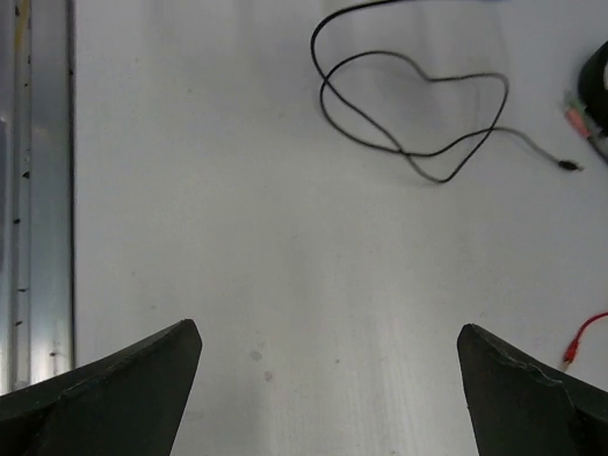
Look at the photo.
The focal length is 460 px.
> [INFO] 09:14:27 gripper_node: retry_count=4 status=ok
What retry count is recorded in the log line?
4
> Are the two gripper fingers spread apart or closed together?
Spread apart
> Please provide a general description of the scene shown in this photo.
The photo shows a pale, lightly marked flat surface with a looped black cable lying across its upper part and a metal strip running along the left side. A red lead and part of a dark round object appear near the right edge. Two dark gripper fingers extend into view from the lower corners.
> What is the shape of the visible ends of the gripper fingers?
Tapered and wedge-like
> Which way is the metal rail at [21, 174] from the fingertips, left or right, and how far? No need to be exact. Don't use digits.
eighteen centimetres to the left
